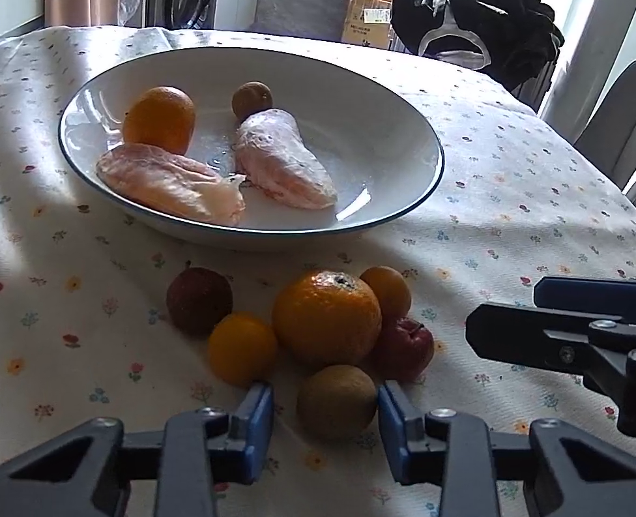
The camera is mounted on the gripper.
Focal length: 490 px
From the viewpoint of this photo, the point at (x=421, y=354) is 180 millimeters away.
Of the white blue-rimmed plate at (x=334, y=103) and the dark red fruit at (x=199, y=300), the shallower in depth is the dark red fruit.
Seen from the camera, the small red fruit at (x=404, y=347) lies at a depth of 179 millimeters.
